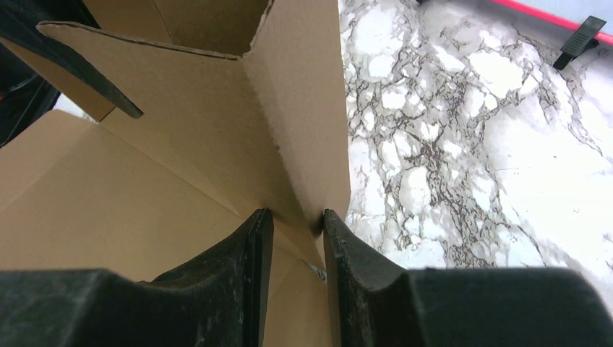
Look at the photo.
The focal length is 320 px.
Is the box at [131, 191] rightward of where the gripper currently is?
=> no
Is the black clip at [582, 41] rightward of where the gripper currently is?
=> yes
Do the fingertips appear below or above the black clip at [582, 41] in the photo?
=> In the photo, the fingertips are below the black clip at [582, 41].
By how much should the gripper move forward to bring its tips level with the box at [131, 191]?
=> Estimated 8.0 cm.
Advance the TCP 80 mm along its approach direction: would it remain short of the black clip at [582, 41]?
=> yes
